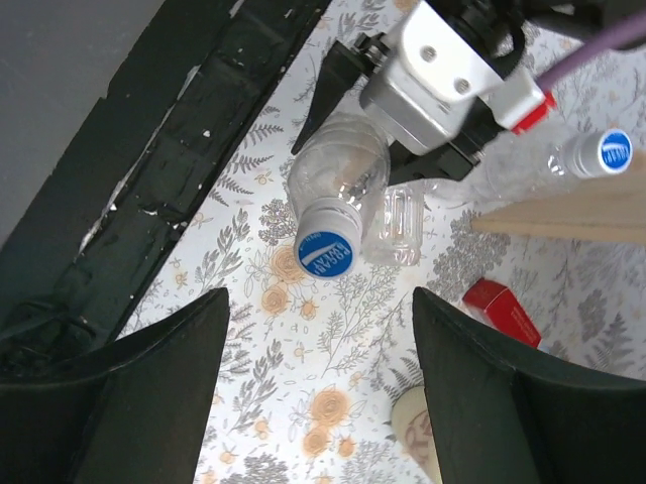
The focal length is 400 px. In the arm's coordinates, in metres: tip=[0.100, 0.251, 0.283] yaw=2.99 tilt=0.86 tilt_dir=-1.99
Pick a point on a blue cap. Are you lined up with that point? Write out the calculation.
Blue cap: at (610, 151)
Spot straight below the gripper: (244, 251)
Offset right in the picture ≈ 0.214 m
Offset up in the picture ≈ 0.076 m
Picture right, in the arm's axes = (cos(yaw), sin(yaw)) = (cos(2.99), sin(2.99)) = (-0.989, 0.151)
Picture up, in the arm's axes = (-sin(yaw), cos(yaw)) = (-0.151, -0.989)
Move = offset right * picture right + offset up * picture up = 0.214 * (-0.989, 0.151) + 0.076 * (-0.151, -0.989) = (-0.223, -0.043) m
Target = tip + move = (0.100, 0.251) + (-0.223, -0.043) = (-0.123, 0.208) m
Distance to move = sqrt((-0.223)^2 + (-0.043)^2) = 0.227 m
Lined up (within 0.02 m)? 0.227 >= 0.02, so no
